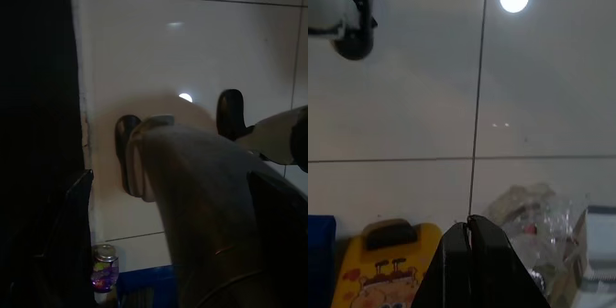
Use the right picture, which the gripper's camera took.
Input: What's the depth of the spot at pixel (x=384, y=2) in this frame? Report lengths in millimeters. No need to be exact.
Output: 546
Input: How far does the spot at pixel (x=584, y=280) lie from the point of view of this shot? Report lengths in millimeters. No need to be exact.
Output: 738
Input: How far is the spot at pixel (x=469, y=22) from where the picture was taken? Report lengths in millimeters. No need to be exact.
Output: 580
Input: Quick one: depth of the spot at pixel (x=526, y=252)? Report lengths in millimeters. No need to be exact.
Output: 775
